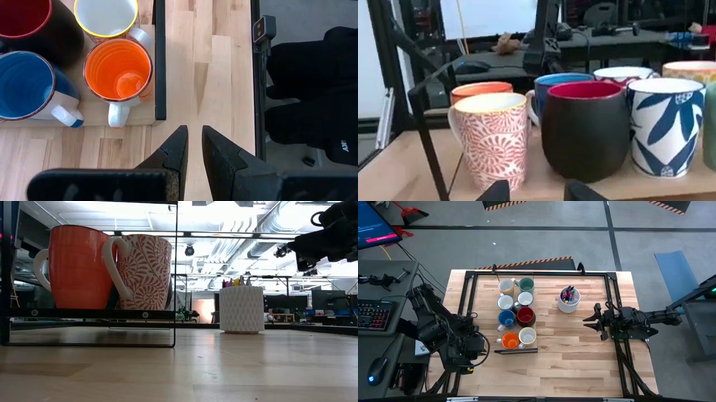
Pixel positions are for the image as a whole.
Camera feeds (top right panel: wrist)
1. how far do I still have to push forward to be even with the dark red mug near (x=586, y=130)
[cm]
23 cm
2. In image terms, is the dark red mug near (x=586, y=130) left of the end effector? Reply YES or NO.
NO
